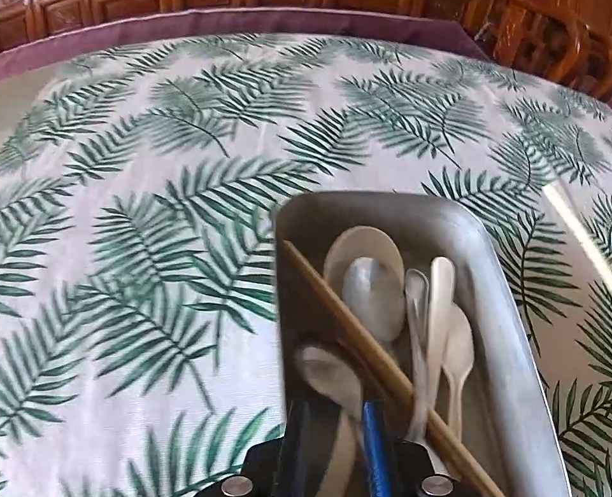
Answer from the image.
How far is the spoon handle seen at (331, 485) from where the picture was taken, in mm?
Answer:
approx. 151 millimetres
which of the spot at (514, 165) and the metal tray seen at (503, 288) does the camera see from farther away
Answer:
the spot at (514, 165)
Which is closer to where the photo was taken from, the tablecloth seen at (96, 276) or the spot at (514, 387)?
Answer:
the spot at (514, 387)
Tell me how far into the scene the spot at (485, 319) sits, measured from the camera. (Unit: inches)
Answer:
approx. 8.1 inches
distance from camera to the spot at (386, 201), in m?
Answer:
approx. 0.225 metres
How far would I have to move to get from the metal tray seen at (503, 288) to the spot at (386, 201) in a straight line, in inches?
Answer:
approx. 3.3 inches
